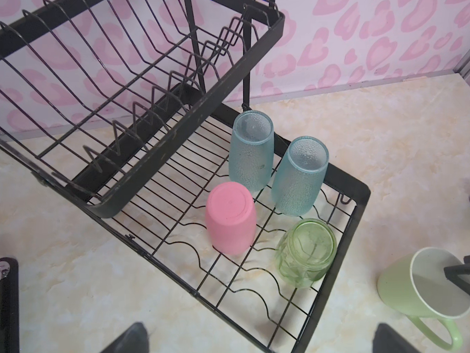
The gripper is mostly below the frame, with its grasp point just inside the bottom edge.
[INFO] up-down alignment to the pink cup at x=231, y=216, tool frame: down: 5.1 centimeters
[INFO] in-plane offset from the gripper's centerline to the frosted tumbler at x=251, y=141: left: 0.5 centimeters, up: 1.9 centimeters
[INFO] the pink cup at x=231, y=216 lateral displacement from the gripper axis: left: 3.0 centimeters
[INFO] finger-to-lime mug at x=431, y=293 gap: 36.5 centimeters
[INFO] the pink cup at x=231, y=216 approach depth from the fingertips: 18.7 centimeters
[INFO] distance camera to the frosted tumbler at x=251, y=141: 31.6 centimeters
